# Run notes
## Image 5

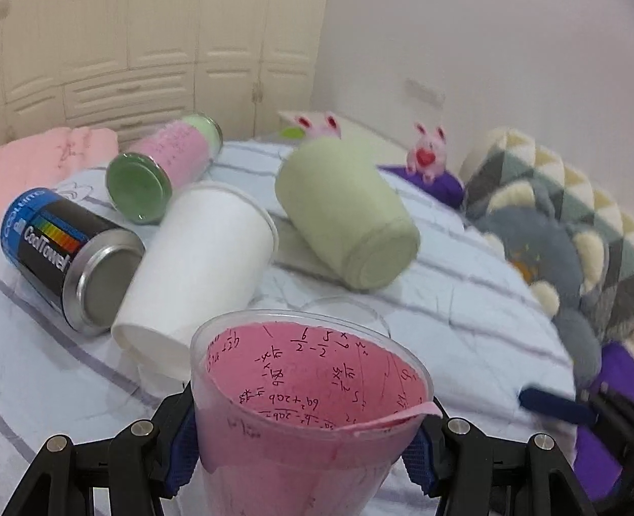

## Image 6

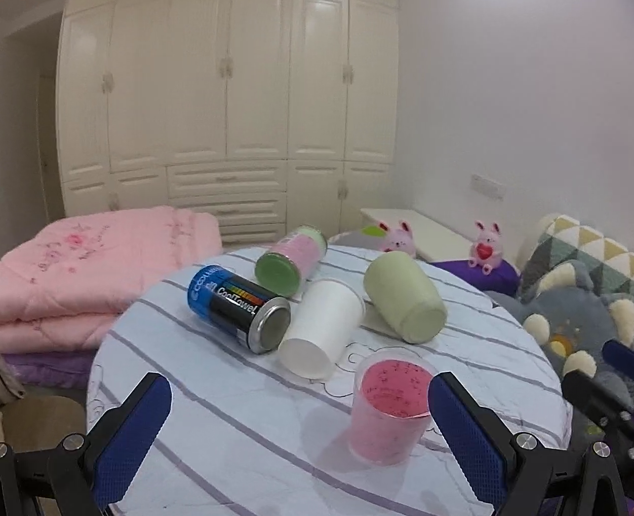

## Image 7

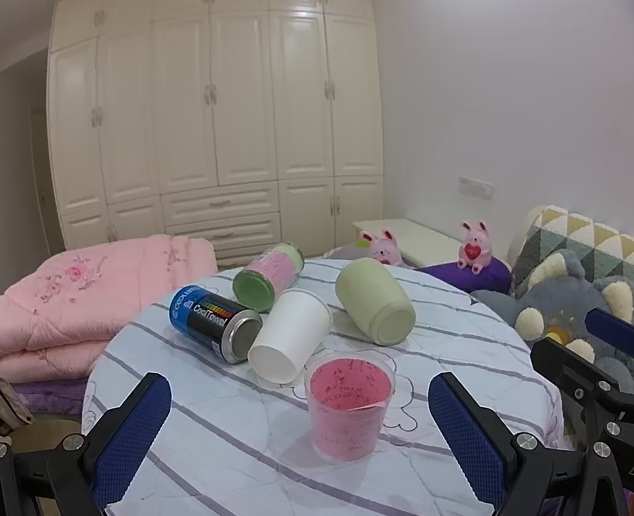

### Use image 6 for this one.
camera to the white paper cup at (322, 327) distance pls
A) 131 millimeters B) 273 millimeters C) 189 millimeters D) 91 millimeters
B) 273 millimeters

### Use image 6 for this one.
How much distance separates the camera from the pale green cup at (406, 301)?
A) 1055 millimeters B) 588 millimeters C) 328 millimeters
C) 328 millimeters

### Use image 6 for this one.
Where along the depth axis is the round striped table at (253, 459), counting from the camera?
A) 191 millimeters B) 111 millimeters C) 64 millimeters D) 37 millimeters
A) 191 millimeters

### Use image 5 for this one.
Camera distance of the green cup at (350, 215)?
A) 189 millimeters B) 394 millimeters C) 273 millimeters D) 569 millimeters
A) 189 millimeters

